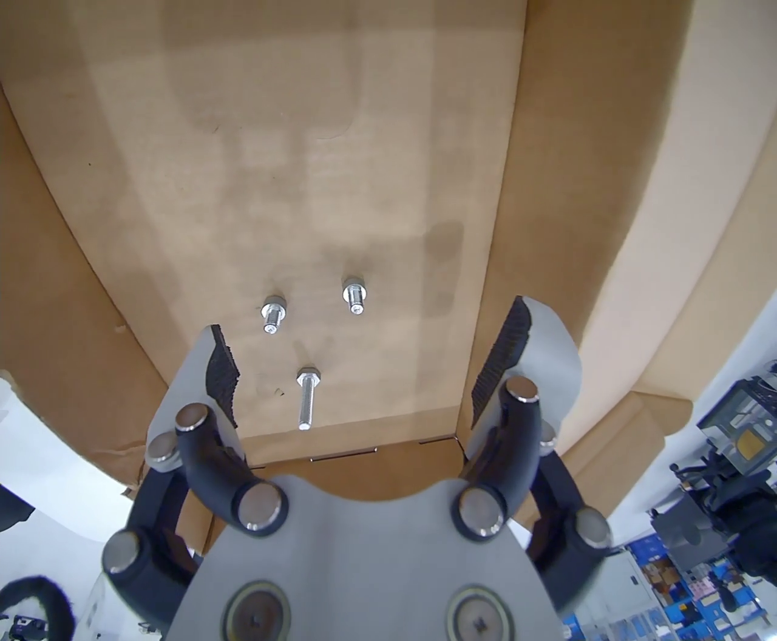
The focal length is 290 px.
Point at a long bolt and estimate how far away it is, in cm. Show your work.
Position in the image: (306, 397)
Edge pixels: (308, 367), (308, 430)
Span in the image = 430 − 367 = 63 px
Physical span ≈ 3.8 cm
Depth = focal length × physical span / span in the image = 290 × 3.8 / 63 = 17.5 cm
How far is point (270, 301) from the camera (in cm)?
15.4
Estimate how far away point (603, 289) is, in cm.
10.0
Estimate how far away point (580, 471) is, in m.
0.228
